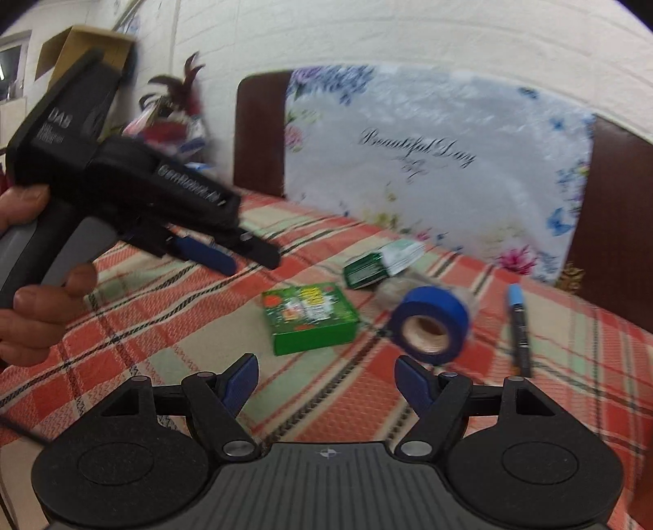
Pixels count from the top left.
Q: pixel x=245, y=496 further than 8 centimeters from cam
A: No.
